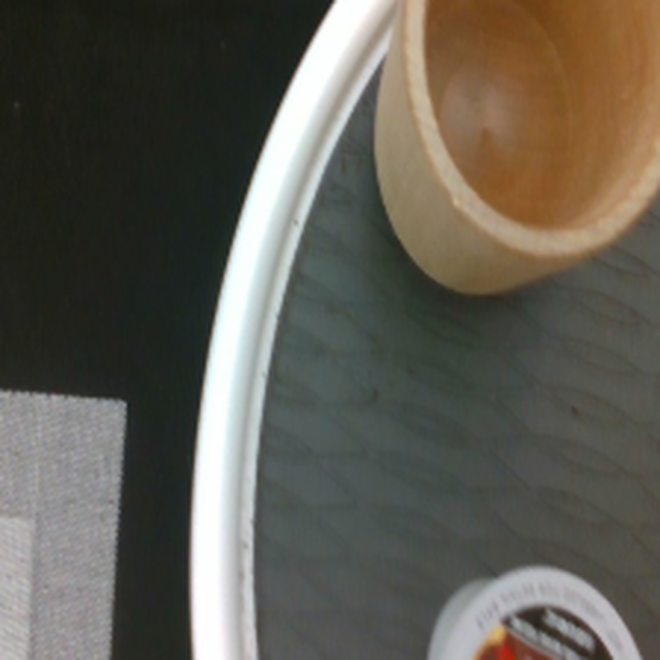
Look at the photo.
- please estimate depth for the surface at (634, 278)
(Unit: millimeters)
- 219 millimeters, roughly.
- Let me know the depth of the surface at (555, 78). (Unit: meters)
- It's 0.198 meters away.
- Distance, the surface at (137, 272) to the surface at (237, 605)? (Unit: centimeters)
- It's about 21.7 centimeters.
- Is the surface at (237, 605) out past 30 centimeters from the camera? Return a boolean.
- False
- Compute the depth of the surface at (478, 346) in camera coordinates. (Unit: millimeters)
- The surface at (478, 346) sits about 214 millimeters away.
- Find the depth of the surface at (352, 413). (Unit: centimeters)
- The camera is 21.0 centimeters from the surface at (352, 413).
